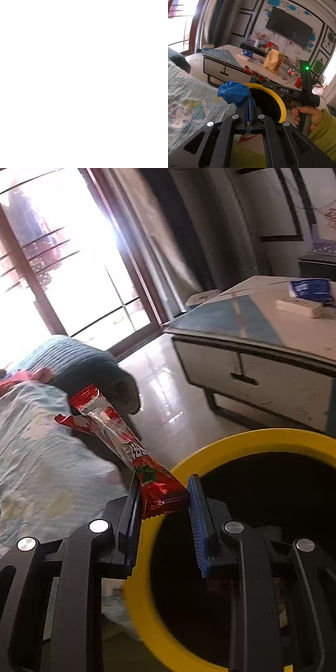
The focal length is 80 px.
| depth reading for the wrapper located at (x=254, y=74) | 9 inches |
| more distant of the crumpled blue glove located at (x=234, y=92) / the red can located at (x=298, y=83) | the red can |
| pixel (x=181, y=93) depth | 7 inches |
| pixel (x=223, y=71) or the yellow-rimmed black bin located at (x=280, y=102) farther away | pixel (x=223, y=71) |
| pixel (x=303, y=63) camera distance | 6 inches |
